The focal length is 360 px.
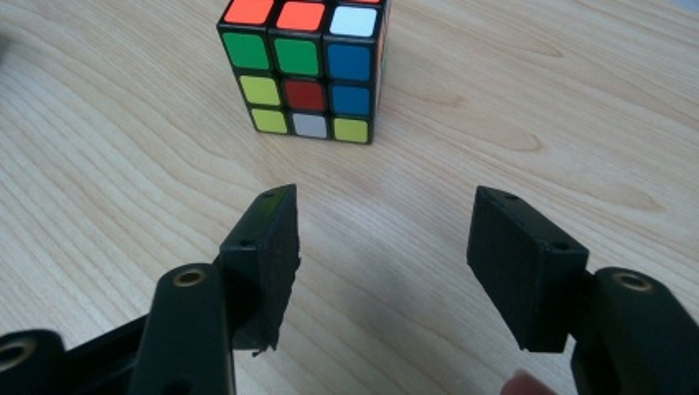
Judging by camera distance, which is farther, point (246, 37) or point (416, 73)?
point (416, 73)

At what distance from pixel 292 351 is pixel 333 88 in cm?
9.6

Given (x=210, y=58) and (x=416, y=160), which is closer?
(x=416, y=160)

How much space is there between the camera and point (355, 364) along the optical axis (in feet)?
0.396

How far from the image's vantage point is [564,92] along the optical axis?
176 mm

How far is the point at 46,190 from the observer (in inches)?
6.19

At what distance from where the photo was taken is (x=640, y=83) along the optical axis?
7.00 inches

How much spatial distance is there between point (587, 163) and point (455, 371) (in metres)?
0.107

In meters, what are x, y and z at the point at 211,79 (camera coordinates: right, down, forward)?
(-0.072, -0.062, 0.187)

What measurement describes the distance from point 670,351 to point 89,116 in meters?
0.225

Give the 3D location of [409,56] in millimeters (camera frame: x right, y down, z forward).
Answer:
(33, -75, 191)

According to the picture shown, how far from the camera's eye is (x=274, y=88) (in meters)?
0.140

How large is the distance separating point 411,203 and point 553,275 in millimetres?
80

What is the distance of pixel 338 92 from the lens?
5.38 inches

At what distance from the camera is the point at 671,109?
6.67 inches

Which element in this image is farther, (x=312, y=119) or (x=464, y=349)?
(x=312, y=119)

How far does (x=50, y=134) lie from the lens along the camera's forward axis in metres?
0.173
